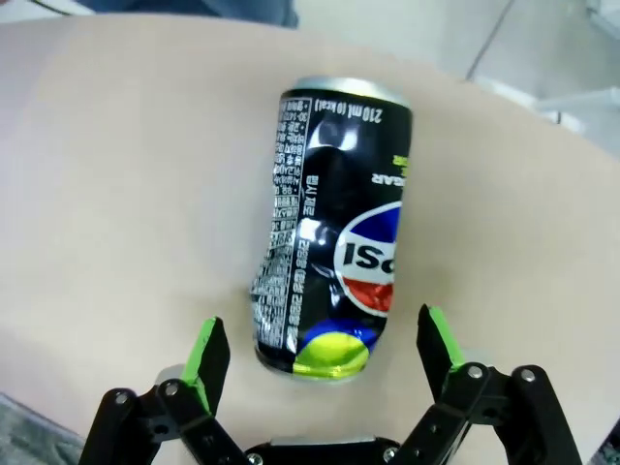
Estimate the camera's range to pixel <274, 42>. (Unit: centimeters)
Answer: About 14.5 centimeters.
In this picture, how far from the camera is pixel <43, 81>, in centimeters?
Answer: About 14.7 centimeters.
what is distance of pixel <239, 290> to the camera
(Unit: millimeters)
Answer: About 170 millimeters.
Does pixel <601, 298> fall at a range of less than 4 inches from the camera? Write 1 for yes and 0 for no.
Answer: 0
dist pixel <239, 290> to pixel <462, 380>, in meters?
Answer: About 0.111 meters.
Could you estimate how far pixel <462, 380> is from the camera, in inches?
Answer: About 3.8 inches.
